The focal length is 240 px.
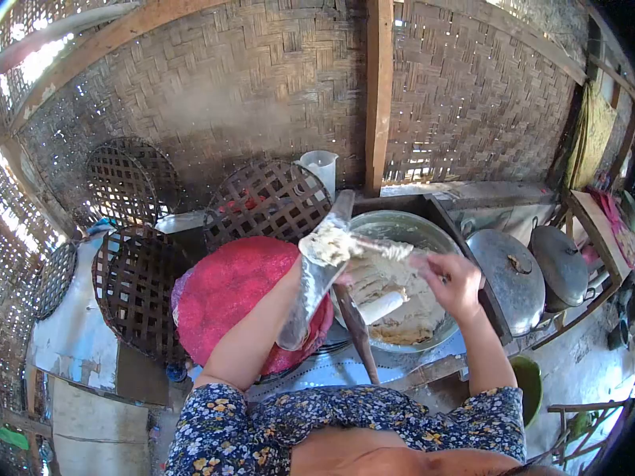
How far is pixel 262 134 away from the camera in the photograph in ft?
2.247

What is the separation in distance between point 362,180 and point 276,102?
424mm

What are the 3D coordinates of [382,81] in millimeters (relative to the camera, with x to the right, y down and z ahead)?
(174, -403, 519)

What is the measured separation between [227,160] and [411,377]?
2.849 feet

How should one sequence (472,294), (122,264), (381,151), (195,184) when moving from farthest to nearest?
(195,184)
(381,151)
(122,264)
(472,294)

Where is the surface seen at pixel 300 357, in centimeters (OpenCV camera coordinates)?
(-3.0, 22.5, 42.1)

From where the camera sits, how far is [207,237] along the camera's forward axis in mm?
704

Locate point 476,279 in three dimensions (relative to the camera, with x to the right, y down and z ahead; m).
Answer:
(0.248, 0.063, 0.316)

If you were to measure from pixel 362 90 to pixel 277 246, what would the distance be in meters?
0.517

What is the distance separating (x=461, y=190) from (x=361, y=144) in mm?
517

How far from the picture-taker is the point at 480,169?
0.928m

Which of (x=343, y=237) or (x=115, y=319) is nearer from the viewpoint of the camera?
(x=343, y=237)

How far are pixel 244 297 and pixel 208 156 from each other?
48.6cm

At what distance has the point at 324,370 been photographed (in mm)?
587

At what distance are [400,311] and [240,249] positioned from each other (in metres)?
0.467

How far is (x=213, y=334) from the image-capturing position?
450 millimetres

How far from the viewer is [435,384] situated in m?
1.088

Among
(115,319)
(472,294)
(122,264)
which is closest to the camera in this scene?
(472,294)

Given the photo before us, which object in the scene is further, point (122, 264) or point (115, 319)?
point (122, 264)

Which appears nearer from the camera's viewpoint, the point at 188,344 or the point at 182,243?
the point at 188,344

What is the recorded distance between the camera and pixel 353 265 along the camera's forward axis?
0.690 metres

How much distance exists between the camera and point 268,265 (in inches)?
22.20

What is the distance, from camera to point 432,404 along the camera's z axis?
1.021m
